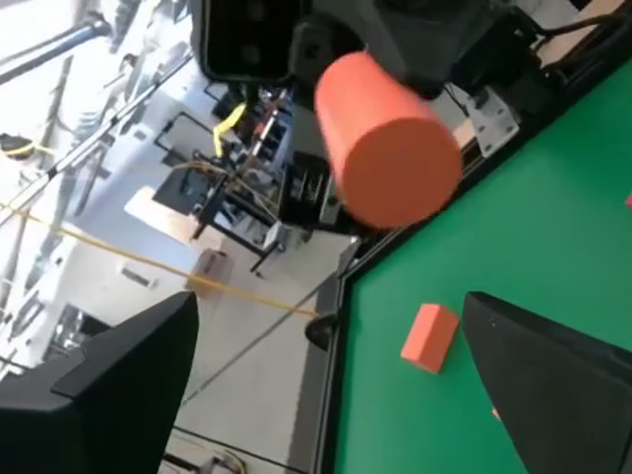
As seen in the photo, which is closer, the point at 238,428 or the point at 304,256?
the point at 238,428

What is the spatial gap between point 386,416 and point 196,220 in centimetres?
448.1

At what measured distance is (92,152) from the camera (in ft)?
14.47

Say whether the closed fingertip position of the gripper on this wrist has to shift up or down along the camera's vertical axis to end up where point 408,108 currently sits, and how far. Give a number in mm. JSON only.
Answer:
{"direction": "up", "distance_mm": 50}

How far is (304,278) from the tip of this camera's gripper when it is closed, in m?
3.60

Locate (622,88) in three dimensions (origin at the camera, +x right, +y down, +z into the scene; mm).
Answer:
(295, -143, 424)

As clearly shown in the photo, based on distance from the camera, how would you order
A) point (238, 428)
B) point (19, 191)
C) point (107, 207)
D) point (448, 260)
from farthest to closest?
point (107, 207), point (19, 191), point (238, 428), point (448, 260)

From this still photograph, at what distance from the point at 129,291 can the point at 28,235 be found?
1.12m

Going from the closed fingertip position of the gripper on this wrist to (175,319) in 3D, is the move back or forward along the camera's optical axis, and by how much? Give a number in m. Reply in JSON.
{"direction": "back", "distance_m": 0.022}

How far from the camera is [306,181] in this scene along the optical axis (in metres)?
0.20

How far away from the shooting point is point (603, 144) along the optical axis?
1.325 feet

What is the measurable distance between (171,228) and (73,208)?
3.340ft

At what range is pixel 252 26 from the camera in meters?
0.19

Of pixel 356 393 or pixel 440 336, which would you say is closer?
pixel 440 336

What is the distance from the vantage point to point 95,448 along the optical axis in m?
0.06

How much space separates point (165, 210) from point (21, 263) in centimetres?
148.6

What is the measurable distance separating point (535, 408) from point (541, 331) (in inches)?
0.60

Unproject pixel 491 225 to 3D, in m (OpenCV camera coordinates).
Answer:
(0.192, -0.012, 0.477)

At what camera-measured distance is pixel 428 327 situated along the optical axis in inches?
16.61

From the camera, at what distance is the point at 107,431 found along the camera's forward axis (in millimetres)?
64

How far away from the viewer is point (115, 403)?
66mm

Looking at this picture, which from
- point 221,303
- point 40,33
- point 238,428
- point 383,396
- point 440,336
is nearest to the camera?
point 440,336

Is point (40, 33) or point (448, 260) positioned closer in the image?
point (448, 260)

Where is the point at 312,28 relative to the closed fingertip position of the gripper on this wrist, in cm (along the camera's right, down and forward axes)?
(-0.6, -10.6, 6.7)

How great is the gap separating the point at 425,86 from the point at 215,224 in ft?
15.56

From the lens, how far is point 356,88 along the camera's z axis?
0.391 feet

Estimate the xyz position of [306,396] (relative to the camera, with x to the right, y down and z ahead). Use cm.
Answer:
(-6.2, 94.0, 249.3)
